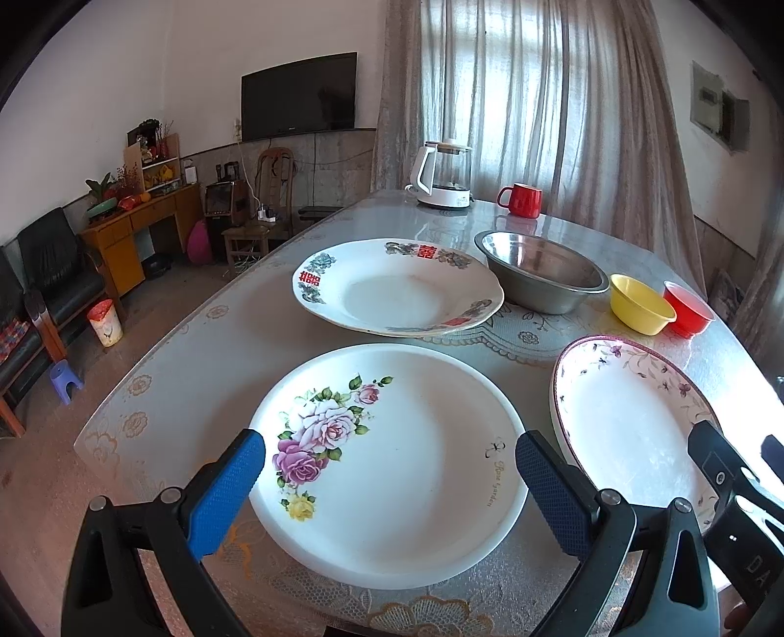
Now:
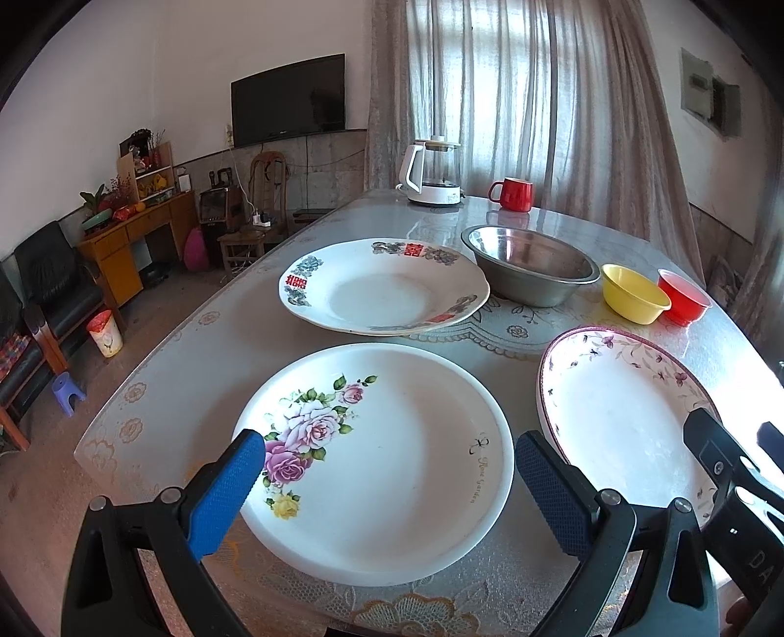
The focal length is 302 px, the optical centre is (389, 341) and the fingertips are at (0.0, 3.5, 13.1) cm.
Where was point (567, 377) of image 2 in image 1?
[577, 384]
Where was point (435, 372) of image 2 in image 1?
[452, 375]
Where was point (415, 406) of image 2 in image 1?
[432, 409]
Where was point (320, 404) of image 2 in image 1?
[335, 404]
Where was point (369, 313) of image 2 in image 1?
[384, 313]
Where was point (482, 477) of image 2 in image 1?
[498, 480]
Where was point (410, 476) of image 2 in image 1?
[427, 479]
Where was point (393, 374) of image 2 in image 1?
[409, 375]
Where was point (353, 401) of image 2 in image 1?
[368, 402]
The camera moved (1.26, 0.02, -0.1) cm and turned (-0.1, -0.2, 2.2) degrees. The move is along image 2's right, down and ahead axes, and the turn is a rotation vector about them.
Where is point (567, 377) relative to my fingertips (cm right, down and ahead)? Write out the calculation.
Same point in image 1: (577, 384)
Lens distortion: too large to triangulate
Estimated depth ≈ 21.0 cm
Right of the camera ≈ 14.2 cm
Down from the camera ≈ 2.8 cm
From the fingertips = (right, down, depth) - fingertips = (14.2, 2.8, 21.0) - (0.0, 3.5, 13.1) = (14.2, -0.7, 7.9) cm
Between the fingers? no
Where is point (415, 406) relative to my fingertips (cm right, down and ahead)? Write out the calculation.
Same point in image 1: (432, 409)
Lens distortion: small
With the camera's turn undone = (432, 409) rotated by (0.1, 0.2, -2.2) degrees = (436, 407)
Parallax in x = 436 - 415 = 21 px
Pixels from centre = 436 - 389 = 47 px
Depth = (focal length × move right - pixels from centre × move ahead) / parallax = (302 × 1.26 - 47 × (-0.1)) / 21 = (380.52 - (-4.7)) / 21 = 385.22 / 21 = 18.3 cm
Right of the camera = (x - centre x) × depth / focal length = (415 - 389) × 18.3 / 302 = 1.6 cm
Down from the camera = (y - centre y) × depth / focal length = (406 - 341) × 18.3 / 302 = 3.9 cm
From the fingertips = (right, down, depth) - fingertips = (1.6, 3.9, 18.3) - (0.0, 3.5, 13.1) = (1.6, 0.4, 5.2) cm
Between the fingers? no
